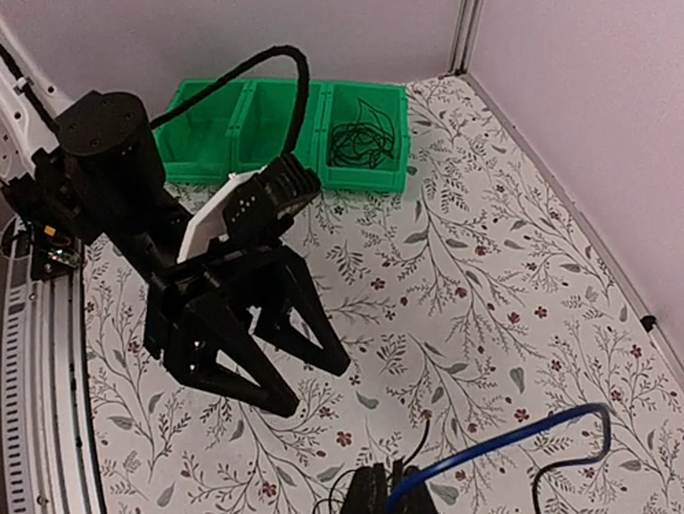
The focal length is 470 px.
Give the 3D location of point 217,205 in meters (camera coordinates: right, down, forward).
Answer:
(-0.067, -0.027, 0.245)

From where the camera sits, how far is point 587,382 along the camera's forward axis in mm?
501

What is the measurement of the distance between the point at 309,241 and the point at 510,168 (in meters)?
0.34

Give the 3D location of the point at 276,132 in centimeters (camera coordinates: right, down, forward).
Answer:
(-10.7, -19.9, 73.4)

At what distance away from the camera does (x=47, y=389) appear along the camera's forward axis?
1.594 feet

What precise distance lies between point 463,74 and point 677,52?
0.51m

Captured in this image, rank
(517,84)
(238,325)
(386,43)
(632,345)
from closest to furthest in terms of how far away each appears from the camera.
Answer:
(238,325), (632,345), (517,84), (386,43)

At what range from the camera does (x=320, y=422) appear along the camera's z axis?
48.2 cm

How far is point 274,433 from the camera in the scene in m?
0.47

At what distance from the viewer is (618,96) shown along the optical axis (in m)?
0.53

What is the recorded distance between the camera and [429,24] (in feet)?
2.64

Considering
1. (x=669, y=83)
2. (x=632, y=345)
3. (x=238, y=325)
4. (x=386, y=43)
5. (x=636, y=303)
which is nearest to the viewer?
(x=238, y=325)

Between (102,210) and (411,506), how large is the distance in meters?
0.27

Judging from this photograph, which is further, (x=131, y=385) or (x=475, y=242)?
(x=475, y=242)

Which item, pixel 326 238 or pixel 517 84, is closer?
pixel 326 238

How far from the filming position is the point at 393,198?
26.01 inches

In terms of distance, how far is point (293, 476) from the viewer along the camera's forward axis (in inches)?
17.64

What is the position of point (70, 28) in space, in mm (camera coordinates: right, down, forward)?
(-438, -354, 598)

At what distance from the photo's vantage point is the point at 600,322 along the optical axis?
54.7cm

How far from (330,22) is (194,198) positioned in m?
0.39

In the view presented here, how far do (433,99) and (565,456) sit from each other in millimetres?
625

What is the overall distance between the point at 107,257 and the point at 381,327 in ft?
1.26

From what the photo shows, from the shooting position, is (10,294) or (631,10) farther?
(10,294)
